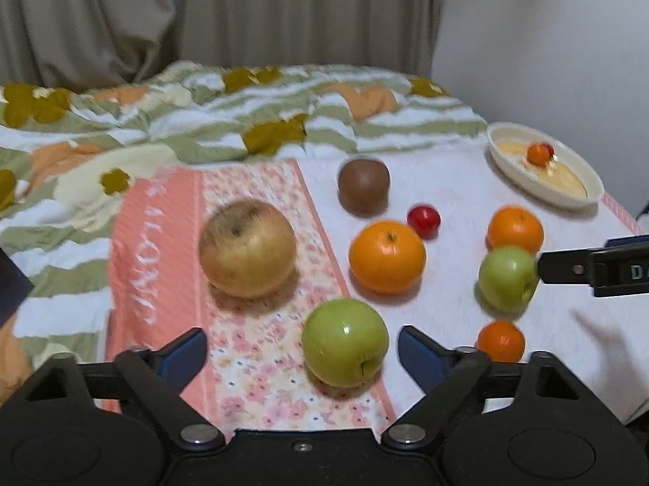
camera proximity the striped floral duvet near [209, 122] vs the green apple near [345, 341]: The green apple.
object width the yellow-brown apple near [248, 249]: 0.069 meters.
spatial distance the pink-and-white cloth near [257, 367] to the green apple near [345, 341]: 0.069 meters.
